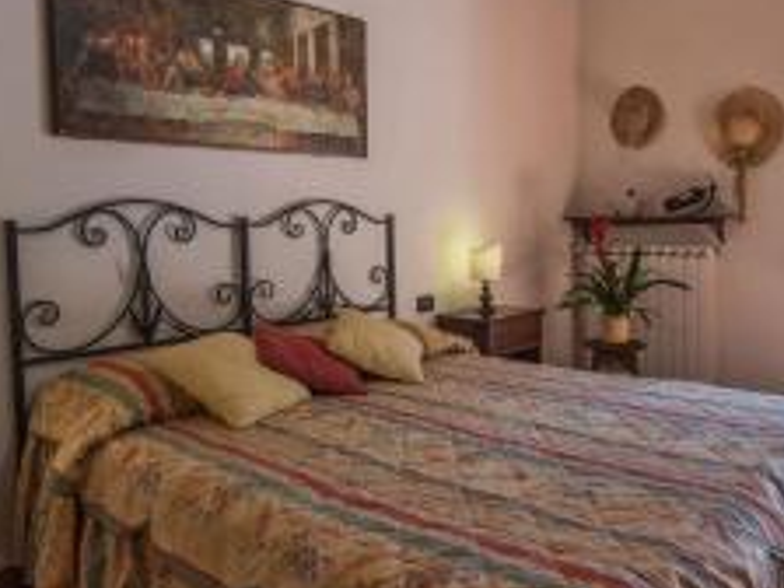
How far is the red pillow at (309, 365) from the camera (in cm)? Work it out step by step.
Edges: (256, 331), (361, 393)
Actual span ≈ 41.4 cm
Apparent span = √((361 - 256)² + (393 - 331)²) = 122 px
Focal length ≈ 740 px
Distance = focal length · actual span / apparent span = 740 · 41.4 / 122 = 251.1 cm
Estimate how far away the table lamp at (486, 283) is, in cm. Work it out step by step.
Edges: (492, 241), (486, 317)
Actual span ≈ 37.9 cm
Apparent span = √((492 - 486)² + (317 - 241)²) = 76 px
Distance = focal length · actual span / apparent span = 740 · 37.9 / 76 = 369.0 cm
